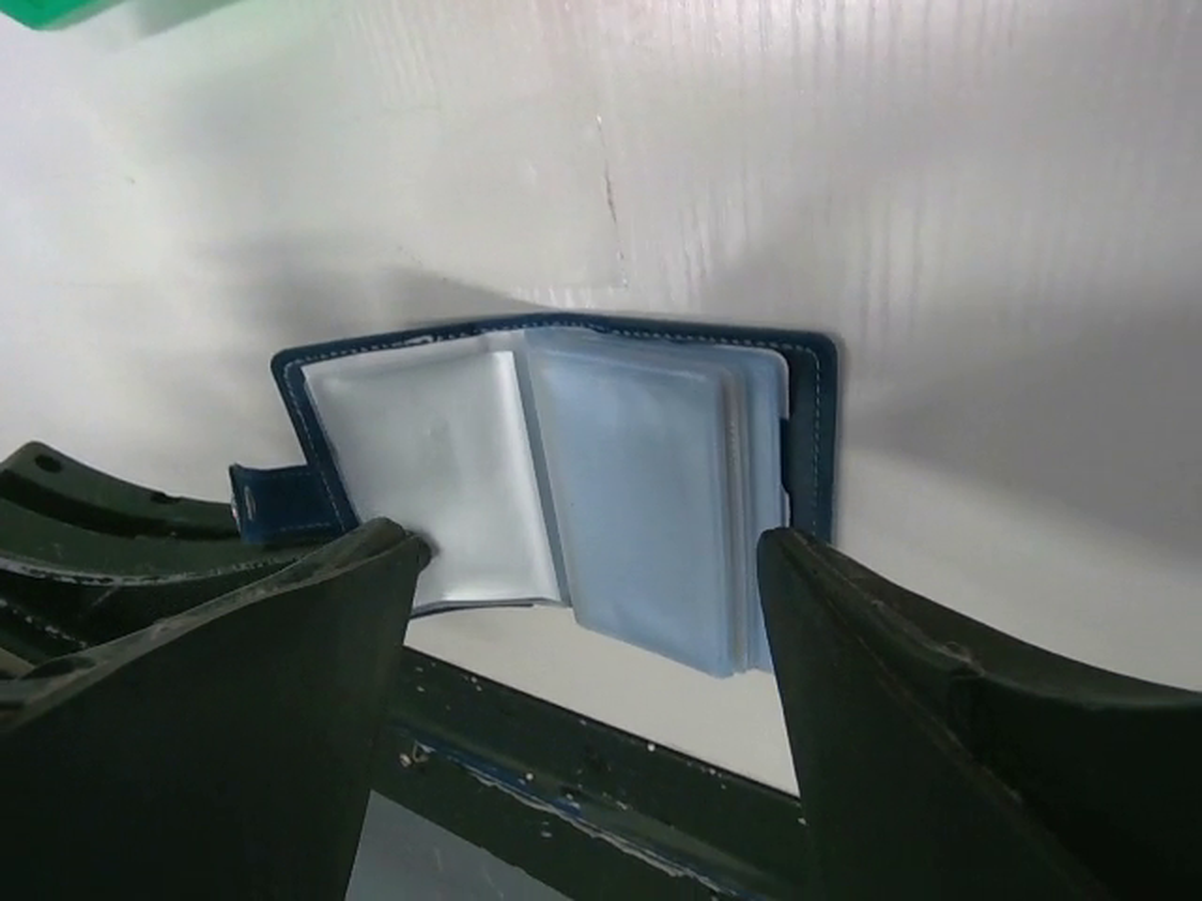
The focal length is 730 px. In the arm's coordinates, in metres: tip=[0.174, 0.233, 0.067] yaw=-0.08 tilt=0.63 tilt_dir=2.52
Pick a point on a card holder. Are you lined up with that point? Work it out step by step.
Card holder: at (598, 464)
Spot straight below the gripper: (676, 453)
Gap right in the image ≈ -0.023 m
Gap up in the image ≈ -0.012 m
Image right, in the arm's axes = (cos(yaw), sin(yaw)) = (cos(-0.08), sin(-0.08)) = (0.997, -0.080)
Image up, in the arm's axes = (-sin(yaw), cos(yaw)) = (0.080, 0.997)
Move = gap right × image right + gap up × image up = -0.023 × (0.997, -0.080) + (-0.012) × (0.080, 0.997) = (-0.024, -0.010) m
New position = tip + move = (0.174, 0.233) + (-0.024, -0.010) = (0.150, 0.223) m
Distance to move = √((-0.024)² + (-0.010)²) = 0.026 m
Lined up (within 0.02 m)? 0.026 ≥ 0.02, so no
